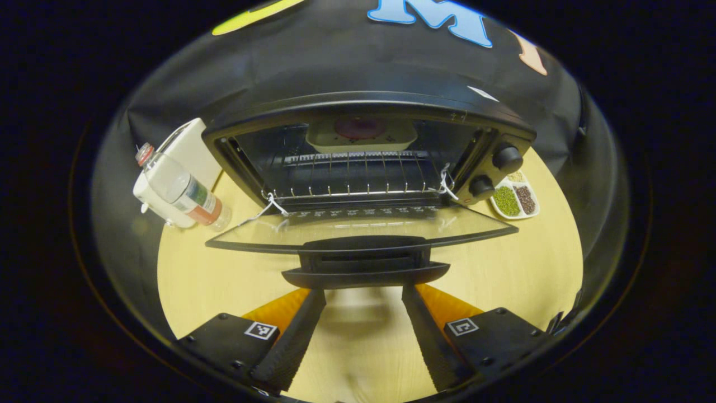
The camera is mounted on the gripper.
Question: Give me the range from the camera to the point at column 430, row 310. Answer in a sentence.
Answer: Along the camera's viewing axis, the point at column 430, row 310 is 8.5 cm out.

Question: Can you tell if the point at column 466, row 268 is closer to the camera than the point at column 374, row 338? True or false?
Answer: False

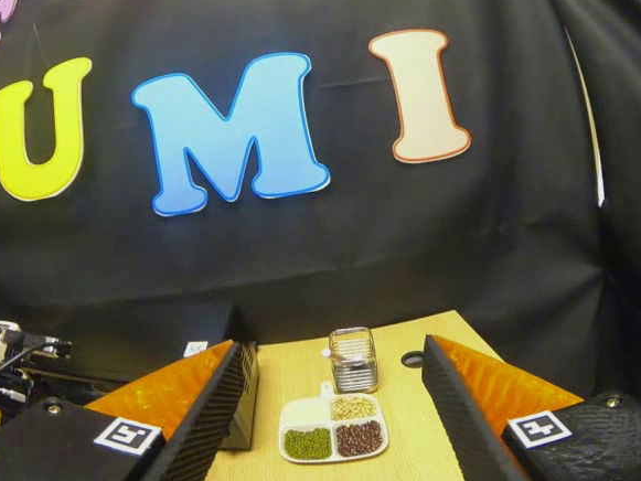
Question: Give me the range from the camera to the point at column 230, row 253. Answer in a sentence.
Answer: Along the camera's viewing axis, the point at column 230, row 253 is 65.9 cm out.

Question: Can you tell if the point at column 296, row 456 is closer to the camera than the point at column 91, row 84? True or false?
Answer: True

